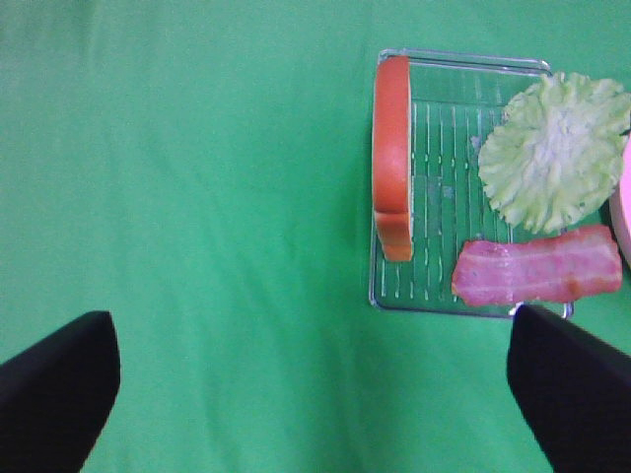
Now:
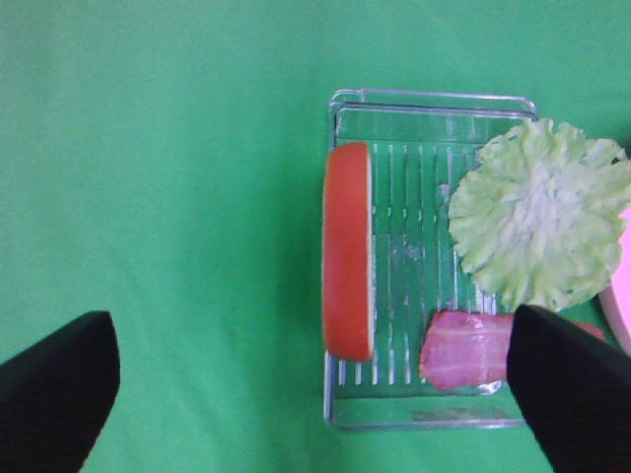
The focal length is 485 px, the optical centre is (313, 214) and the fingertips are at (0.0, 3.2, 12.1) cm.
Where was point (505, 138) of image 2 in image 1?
[525, 94]
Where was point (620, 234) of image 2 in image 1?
[622, 149]
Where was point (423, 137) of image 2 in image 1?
[456, 99]
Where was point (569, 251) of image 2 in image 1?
[580, 173]
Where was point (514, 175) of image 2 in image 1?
[534, 124]
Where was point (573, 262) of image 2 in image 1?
[584, 180]
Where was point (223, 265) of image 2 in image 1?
[285, 191]
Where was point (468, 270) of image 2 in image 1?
[496, 207]
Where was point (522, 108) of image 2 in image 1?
[538, 67]
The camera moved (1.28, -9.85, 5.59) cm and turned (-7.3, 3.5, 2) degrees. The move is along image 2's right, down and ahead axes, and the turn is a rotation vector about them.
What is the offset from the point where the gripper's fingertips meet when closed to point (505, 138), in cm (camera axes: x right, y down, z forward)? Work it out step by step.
Match in image 1: (525, 94)
Lens distortion: small
Without the rotation = (525, 94) rotated by (7.3, -3.5, -2) degrees = (493, 23)
Shift in y = 23 − 138 = -115 px
Pixels from centre = 23 − 214 = -191 px
Depth = (focal length × move down − pixels from centre × move ahead) ÷ shift = (485 × (-9.85) − (-191) × 5.59) ÷ (-115) = (-4777.25 − (-1067.69)) ÷ (-115) = -3709.56 ÷ (-115) = 32.3 cm
Right of the camera = (x − centre x) × depth ÷ focal length = (505 − 313) × 32.3 ÷ 485 = 12.8 cm
Down from the camera = (y − centre y) × depth ÷ focal length = (138 − 214) × 32.3 ÷ 485 = -5.1 cm
Offset = (right, down, depth) − fingertips = (12.8, -5.1, 32.3) − (0.0, 3.2, 12.1) = (12.8, -8.3, 20.2) cm
Would the fingertips close on that exact spot? no
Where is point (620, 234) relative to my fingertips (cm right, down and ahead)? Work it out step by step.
Match in image 1: (622, 149)
Lens distortion: small
Without the rotation = (622, 149) rotated by (7.3, -3.5, -2) degrees = (586, 78)
Shift in y = 78 − 234 = -156 px
Pixels from centre = 78 − 214 = -136 px
Depth = (focal length × move down − pixels from centre × move ahead) ÷ shift = (485 × (-9.85) − (-136) × 5.59) ÷ (-156) = (-4777.25 − (-760.24)) ÷ (-156) = -4017.01 ÷ (-156) = 25.8 cm
Right of the camera ≈ 16.1 cm
Down from the camera ≈ 1.0 cm
Offset = (right, down, depth) − fingertips = (16.1, 1.0, 25.8) − (0.0, 3.2, 12.1) = (16.1, -2.2, 13.7) cm
Would the fingertips close on that exact spot? no
